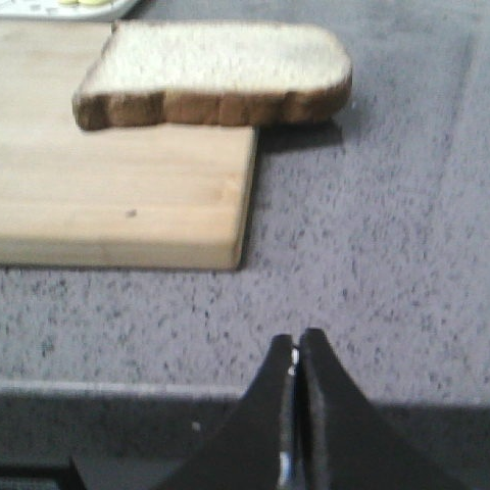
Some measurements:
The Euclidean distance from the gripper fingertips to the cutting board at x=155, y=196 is 11 cm.
